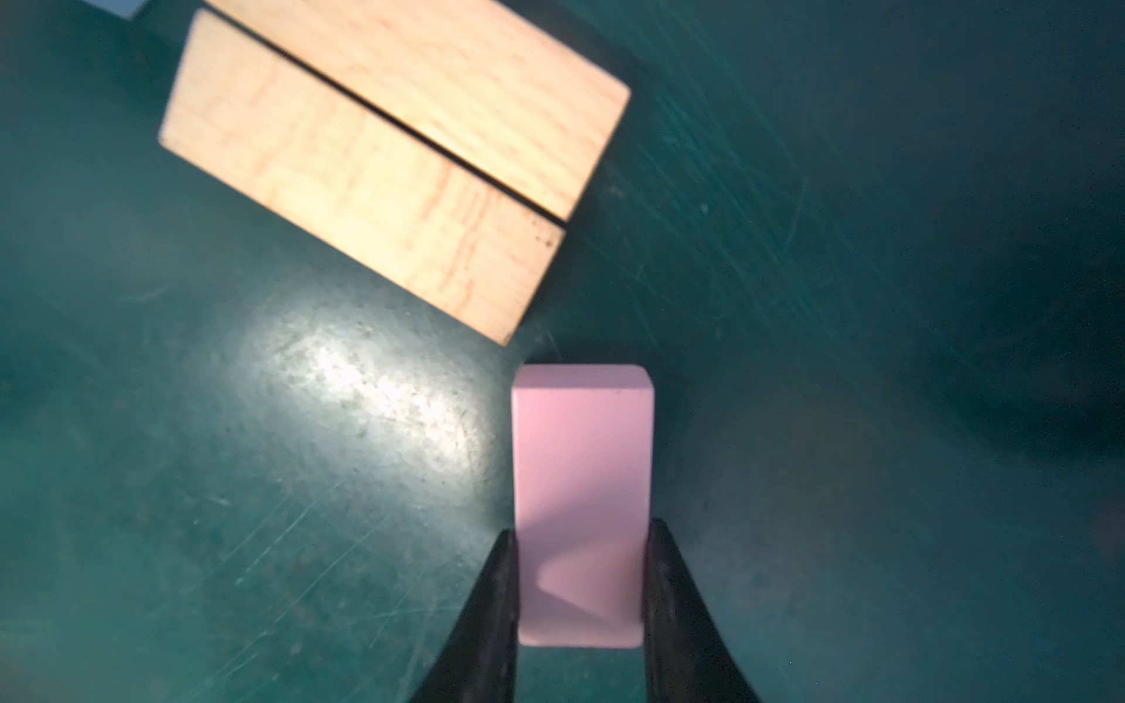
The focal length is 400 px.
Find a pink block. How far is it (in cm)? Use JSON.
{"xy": [580, 408], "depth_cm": 8.0}
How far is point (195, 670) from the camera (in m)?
0.12
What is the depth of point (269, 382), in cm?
9.9
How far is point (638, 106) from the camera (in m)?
0.08
